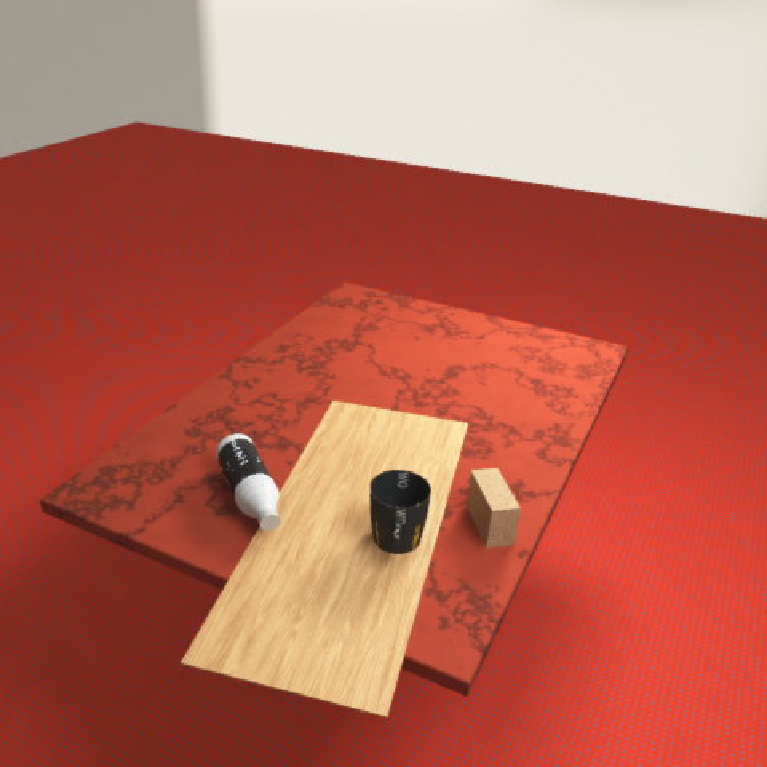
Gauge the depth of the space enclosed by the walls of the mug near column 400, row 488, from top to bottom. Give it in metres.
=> 0.090
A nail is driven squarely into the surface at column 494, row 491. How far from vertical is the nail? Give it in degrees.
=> 1
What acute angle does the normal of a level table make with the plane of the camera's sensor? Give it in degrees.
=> 30
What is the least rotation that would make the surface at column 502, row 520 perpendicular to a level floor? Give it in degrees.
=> 0
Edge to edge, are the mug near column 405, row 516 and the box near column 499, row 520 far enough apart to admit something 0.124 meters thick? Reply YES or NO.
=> NO
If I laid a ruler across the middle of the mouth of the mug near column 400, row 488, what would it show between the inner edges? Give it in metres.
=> 0.085
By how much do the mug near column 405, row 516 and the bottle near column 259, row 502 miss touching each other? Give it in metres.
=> 0.131
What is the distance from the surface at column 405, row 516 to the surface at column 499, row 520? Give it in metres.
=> 0.144
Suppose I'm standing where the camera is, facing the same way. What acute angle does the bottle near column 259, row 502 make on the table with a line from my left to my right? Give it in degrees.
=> 65
